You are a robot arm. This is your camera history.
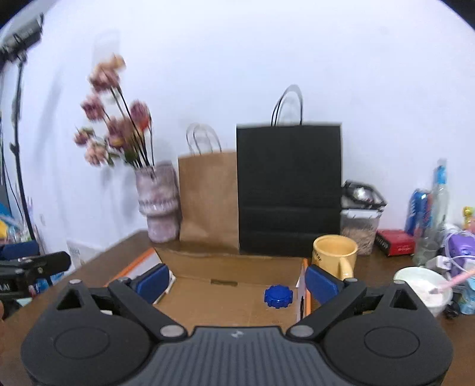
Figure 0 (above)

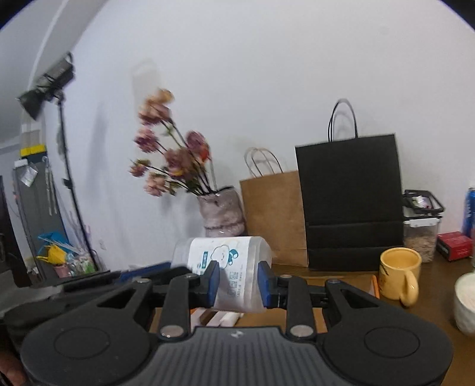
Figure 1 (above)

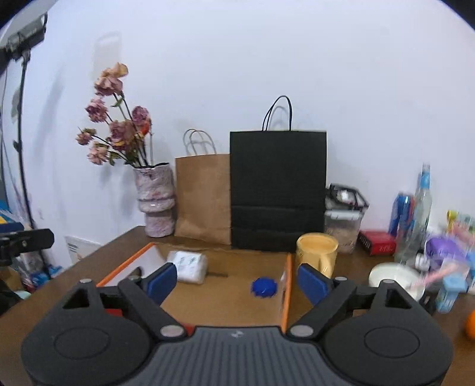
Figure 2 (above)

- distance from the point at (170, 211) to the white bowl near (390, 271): 67.3 centimetres
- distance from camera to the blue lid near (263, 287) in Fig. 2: 43.1 centimetres
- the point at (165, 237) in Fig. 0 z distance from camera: 68.5 centimetres
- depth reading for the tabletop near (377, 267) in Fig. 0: 44.8 centimetres
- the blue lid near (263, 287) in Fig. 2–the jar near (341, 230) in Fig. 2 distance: 27.9 centimetres
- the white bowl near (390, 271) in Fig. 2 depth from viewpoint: 36.2 centimetres
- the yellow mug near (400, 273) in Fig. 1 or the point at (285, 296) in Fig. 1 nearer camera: the point at (285, 296) in Fig. 1
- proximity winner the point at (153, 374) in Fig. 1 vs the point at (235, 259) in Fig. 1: the point at (153, 374) in Fig. 1
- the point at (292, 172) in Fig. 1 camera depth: 58.4 centimetres
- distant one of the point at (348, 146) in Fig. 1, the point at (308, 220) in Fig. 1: the point at (308, 220) in Fig. 1
